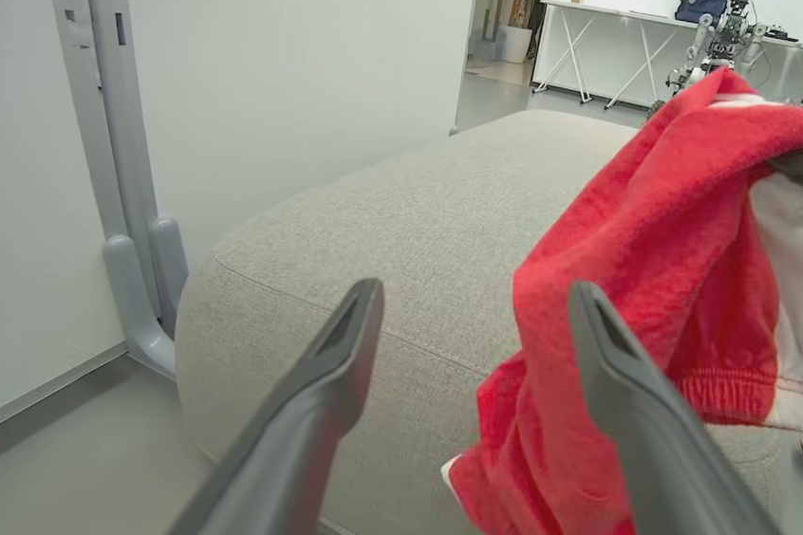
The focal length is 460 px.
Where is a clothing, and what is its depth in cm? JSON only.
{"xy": [712, 248], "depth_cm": 14.3}
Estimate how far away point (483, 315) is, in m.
0.36
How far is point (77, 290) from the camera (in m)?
0.56
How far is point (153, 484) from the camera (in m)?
0.54
